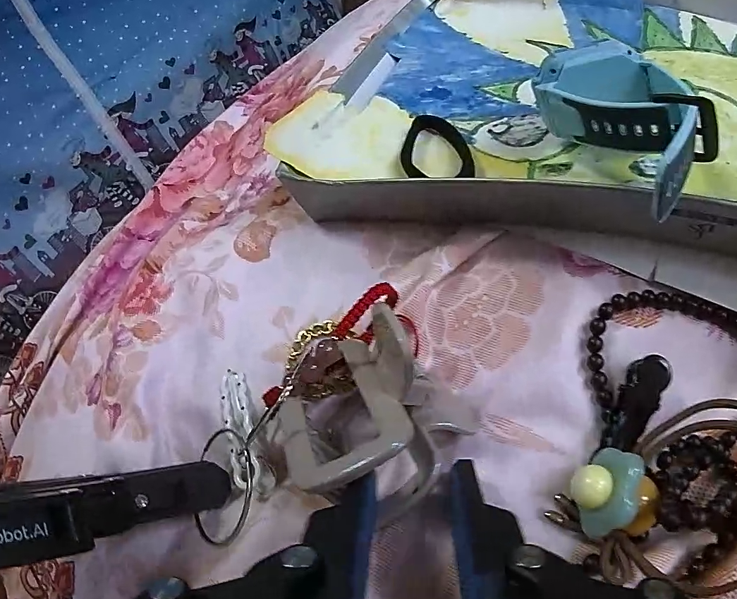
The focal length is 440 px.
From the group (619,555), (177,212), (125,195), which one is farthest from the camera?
(125,195)

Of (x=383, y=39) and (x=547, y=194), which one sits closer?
(x=547, y=194)

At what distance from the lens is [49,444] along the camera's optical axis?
0.687 feet

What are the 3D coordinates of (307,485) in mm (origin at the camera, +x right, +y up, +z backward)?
(-17, -50, -109)

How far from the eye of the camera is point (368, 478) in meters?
0.110

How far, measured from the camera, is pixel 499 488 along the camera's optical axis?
0.368 feet

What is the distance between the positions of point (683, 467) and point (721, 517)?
0.065 ft

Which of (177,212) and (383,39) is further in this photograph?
(177,212)

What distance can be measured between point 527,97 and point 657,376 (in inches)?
6.50

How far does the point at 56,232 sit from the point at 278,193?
2.300 ft

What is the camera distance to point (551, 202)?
136 mm

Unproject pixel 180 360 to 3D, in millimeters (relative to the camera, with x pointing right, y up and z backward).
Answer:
(-93, -27, -198)

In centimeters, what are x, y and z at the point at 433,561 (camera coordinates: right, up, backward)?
(1.7, -7.2, -10.3)

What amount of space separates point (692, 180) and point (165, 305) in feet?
0.872

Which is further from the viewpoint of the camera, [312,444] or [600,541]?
[312,444]

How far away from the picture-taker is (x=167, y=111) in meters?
0.803

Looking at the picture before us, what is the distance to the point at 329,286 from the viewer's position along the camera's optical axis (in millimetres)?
191

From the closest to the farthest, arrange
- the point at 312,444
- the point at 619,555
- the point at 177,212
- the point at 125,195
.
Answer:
1. the point at 619,555
2. the point at 312,444
3. the point at 177,212
4. the point at 125,195

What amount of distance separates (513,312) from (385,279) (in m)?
0.055

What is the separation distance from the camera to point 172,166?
377mm

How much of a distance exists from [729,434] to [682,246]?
67 mm

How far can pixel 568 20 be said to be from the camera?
0.238m

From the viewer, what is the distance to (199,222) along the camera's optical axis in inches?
11.67
